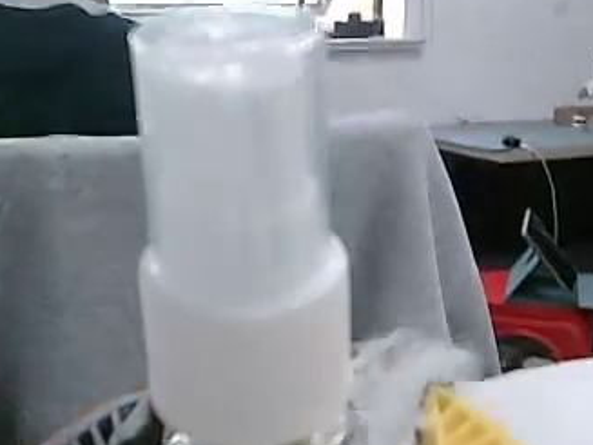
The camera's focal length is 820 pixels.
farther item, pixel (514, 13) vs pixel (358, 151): pixel (514, 13)
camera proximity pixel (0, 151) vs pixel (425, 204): pixel (0, 151)
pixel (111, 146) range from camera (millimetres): 472
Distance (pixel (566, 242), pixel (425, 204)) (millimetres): 1424
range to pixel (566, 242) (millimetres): 1900
